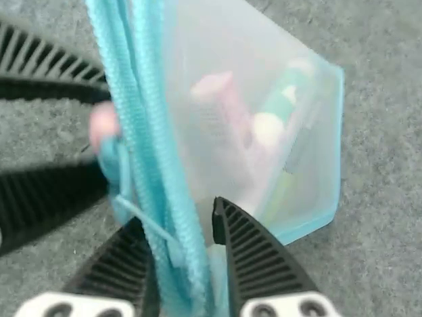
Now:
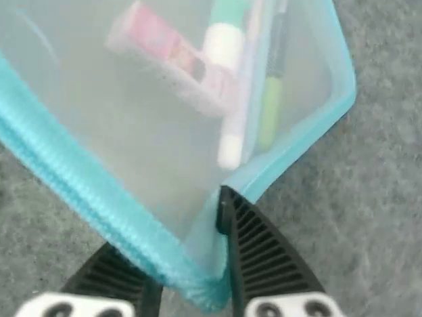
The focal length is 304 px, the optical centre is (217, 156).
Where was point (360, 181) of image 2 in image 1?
[397, 281]
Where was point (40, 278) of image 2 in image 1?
hidden
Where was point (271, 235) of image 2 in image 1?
on the gripper
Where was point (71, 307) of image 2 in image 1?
on the gripper
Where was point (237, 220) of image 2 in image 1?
on the gripper
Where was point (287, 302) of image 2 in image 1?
on the gripper
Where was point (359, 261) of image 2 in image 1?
out of view
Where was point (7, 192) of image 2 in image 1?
hidden
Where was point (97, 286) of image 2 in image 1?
on the gripper
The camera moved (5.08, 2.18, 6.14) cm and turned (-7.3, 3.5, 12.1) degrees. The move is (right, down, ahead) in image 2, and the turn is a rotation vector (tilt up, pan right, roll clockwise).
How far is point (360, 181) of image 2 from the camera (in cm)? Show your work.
Same point in image 1: (397, 281)
Lens distortion: small
Corrected for the turn = (397, 281) rotated by (7.3, -3.5, -12.1) degrees = (384, 199)
Disparity in x = 384 - 360 = 24 px
Pixels from centre = 384 - 217 = 167 px
Depth = (focal length * move right - pixels from centre * move ahead) / disparity = (304 * 5.08 - 167 * 6.14) / 24 = (1544.32 - 1025.38) / 24 = 518.94 / 24 = 21.6 cm
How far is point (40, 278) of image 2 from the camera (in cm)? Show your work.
Same point in image 1: hidden, so can't triangulate
Estimated depth ≈ 16.3 cm
